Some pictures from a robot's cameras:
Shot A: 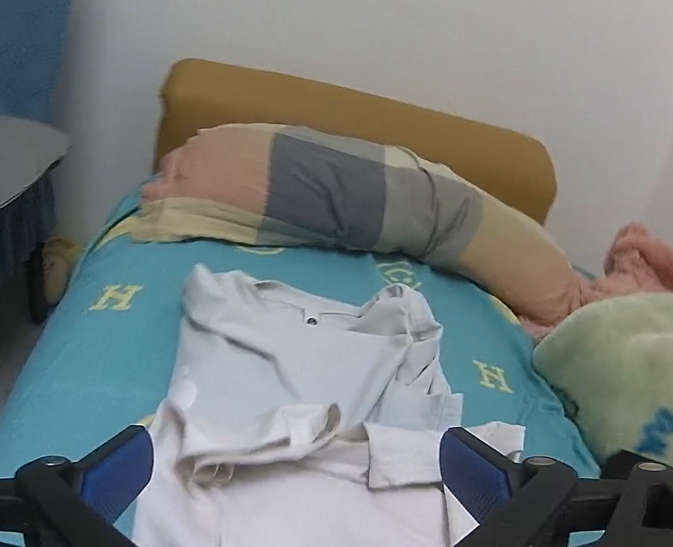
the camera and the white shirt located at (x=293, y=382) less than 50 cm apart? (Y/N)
Y
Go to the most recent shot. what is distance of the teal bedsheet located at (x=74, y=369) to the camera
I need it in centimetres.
about 38 cm
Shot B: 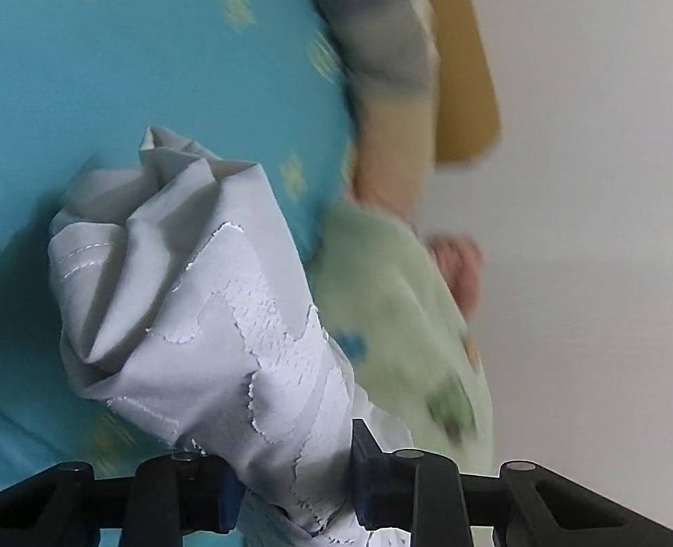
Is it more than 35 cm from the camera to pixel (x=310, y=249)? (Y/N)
Y
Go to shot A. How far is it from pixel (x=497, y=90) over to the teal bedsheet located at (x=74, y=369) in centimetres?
about 101 cm
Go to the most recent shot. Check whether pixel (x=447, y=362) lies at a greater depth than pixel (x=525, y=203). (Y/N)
N
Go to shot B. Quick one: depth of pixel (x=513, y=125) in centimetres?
about 111 cm
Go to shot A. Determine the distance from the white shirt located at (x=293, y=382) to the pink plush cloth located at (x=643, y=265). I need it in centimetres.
about 76 cm
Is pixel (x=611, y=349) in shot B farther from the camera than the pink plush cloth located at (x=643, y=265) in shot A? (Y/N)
Y
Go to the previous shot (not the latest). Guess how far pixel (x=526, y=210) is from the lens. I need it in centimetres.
about 105 cm
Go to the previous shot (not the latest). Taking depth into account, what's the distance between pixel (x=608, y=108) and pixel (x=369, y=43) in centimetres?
about 60 cm
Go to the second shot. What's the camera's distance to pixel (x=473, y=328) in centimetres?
about 125 cm
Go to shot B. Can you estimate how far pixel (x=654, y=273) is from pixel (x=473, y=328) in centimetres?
about 54 cm
